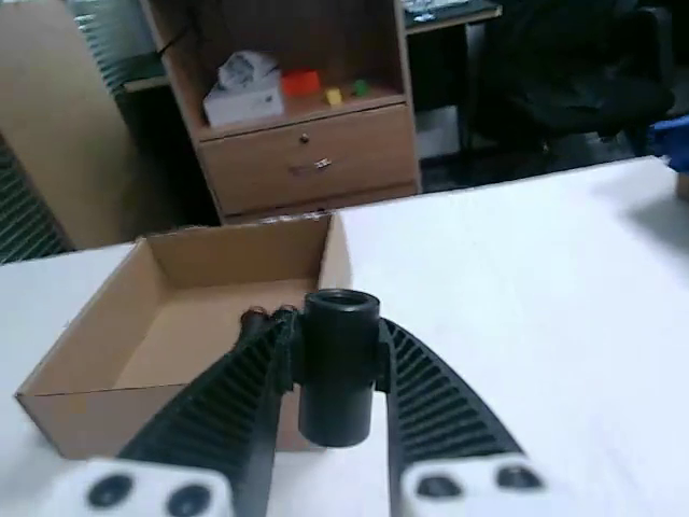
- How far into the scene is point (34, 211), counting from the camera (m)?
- 0.816 metres
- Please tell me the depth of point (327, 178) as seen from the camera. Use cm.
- 99.1 centimetres
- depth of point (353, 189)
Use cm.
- 100.7 centimetres
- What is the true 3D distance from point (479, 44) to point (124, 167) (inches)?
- 38.5 inches
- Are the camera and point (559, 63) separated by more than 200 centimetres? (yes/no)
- no
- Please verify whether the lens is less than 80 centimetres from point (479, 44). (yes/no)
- no
